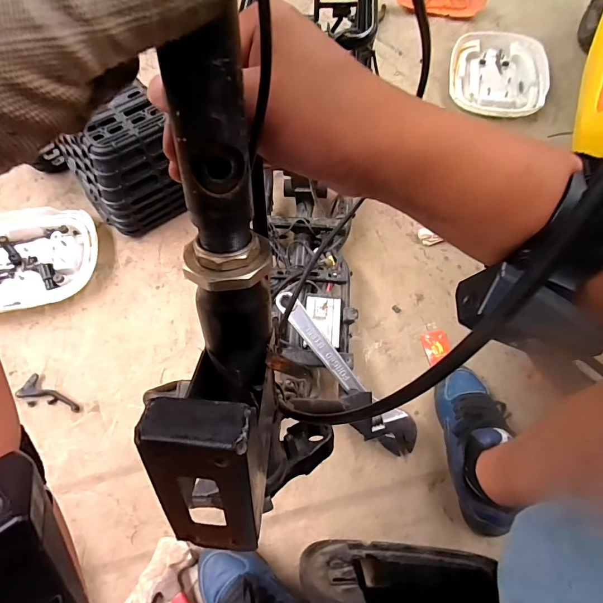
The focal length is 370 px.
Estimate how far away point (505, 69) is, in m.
1.109
